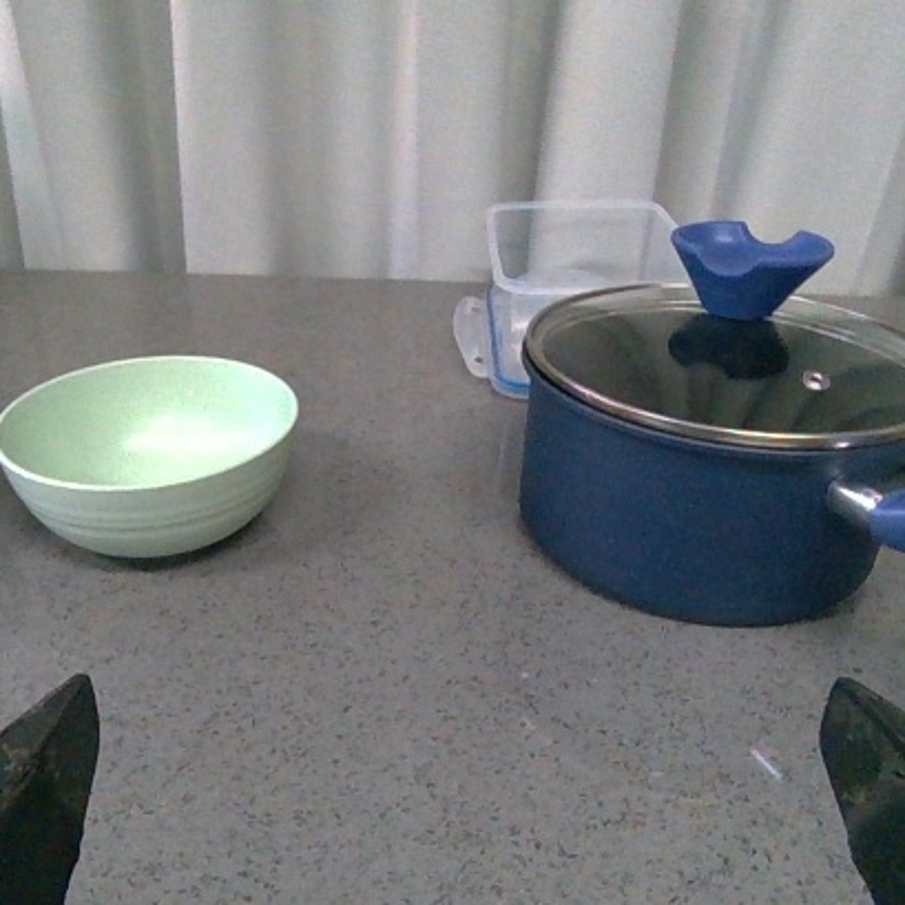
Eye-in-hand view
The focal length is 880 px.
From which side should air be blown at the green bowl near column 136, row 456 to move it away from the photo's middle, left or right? right
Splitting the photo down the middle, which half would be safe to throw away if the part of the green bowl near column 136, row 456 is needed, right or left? right
